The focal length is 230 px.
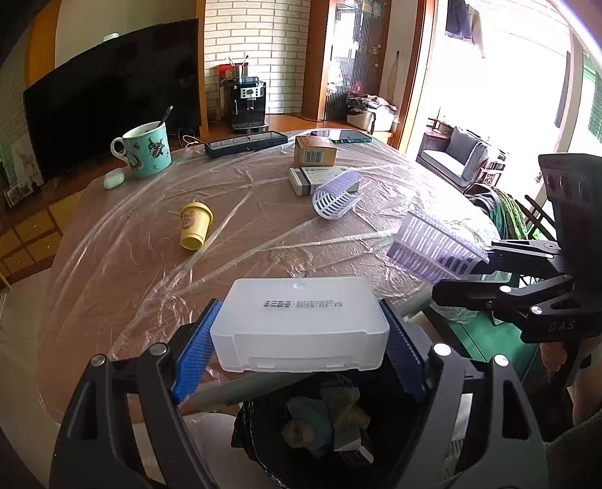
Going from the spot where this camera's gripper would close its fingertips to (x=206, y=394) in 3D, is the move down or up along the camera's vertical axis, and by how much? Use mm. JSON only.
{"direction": "down", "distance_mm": 57}

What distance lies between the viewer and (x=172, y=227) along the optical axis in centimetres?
24.2

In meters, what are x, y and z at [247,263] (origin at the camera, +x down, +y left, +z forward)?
(0.017, 0.048, 0.216)

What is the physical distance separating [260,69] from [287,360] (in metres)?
1.891

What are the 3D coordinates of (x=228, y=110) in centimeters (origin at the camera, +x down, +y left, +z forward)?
(-89.2, 45.9, 128.0)

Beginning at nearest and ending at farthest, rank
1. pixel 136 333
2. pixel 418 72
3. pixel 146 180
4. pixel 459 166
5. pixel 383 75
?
pixel 136 333
pixel 146 180
pixel 418 72
pixel 383 75
pixel 459 166

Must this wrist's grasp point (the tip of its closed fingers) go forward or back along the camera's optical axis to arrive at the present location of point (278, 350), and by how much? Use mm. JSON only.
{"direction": "back", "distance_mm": 41}

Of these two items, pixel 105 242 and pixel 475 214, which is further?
pixel 475 214

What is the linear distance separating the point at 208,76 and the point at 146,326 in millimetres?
1746

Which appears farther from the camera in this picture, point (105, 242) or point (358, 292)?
point (105, 242)

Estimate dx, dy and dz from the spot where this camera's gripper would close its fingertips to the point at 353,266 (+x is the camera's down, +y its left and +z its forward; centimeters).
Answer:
(-1.5, -5.4, 9.3)

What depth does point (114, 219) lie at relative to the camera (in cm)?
24.6

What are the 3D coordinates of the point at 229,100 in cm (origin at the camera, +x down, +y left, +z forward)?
(-90.9, 43.4, 119.9)

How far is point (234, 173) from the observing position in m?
0.335

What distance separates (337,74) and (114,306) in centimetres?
193.6

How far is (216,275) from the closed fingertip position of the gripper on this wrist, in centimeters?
10.4

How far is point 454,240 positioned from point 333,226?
15.2 centimetres

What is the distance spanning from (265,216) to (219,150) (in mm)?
195

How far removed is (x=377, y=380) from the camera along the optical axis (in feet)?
1.014

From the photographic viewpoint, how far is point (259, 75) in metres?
1.385

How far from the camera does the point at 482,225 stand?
305 millimetres

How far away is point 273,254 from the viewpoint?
0.742 feet

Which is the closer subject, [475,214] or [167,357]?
[167,357]

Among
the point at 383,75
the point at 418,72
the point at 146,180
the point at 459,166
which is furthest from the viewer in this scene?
the point at 459,166

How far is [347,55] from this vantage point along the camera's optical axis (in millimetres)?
1319

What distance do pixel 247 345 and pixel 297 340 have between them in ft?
0.070

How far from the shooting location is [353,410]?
1.056 feet
